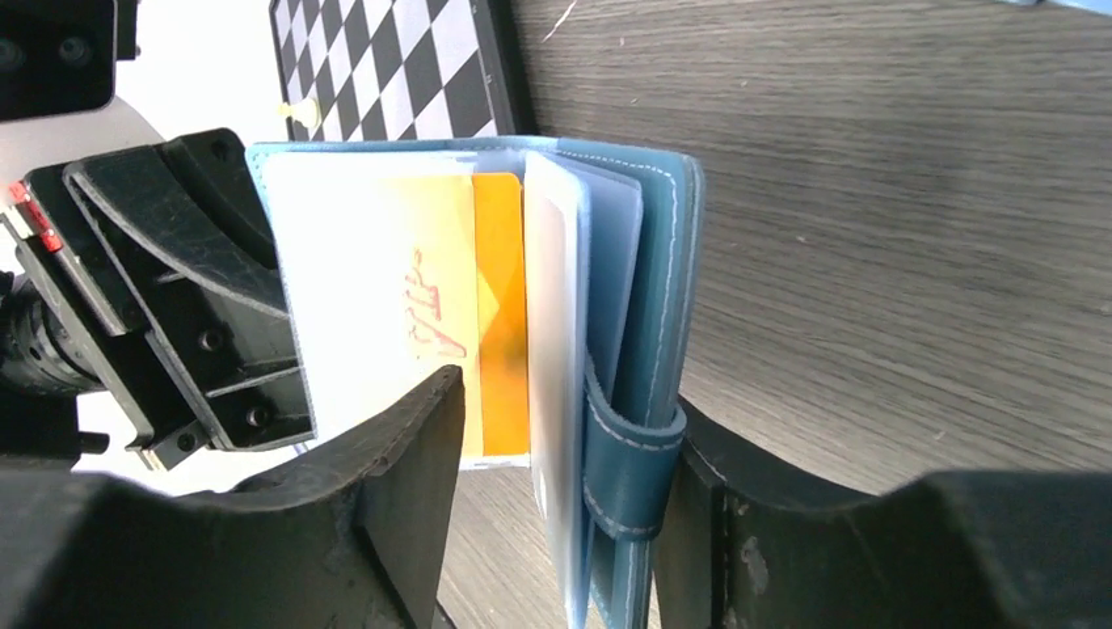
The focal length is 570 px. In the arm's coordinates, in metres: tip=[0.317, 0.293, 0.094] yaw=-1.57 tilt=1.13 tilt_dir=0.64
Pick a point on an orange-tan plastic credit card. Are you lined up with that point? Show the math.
Orange-tan plastic credit card: pixel (502, 302)
Going straight down, the gripper lands at: (547, 380)
Error right in the image ≈ -0.007 m
Error up in the image ≈ 0.021 m
Image right, in the arm's axes = (cos(yaw), sin(yaw)) = (cos(-1.57), sin(-1.57)) = (0.001, -1.000)
Image up, in the arm's axes = (-sin(yaw), cos(yaw)) = (1.000, 0.001)
Move = error right × image right + error up × image up = -0.007 × (0.001, -1.000) + 0.021 × (1.000, 0.001) = (0.021, 0.007) m
Goal = tip + move = (0.317, 0.293) + (0.021, 0.007) = (0.338, 0.300) m
Distance to move = √(0.021² + 0.007²) = 0.022 m
Lined up (within 0.02 m)? 0.022 ≥ 0.02, so no
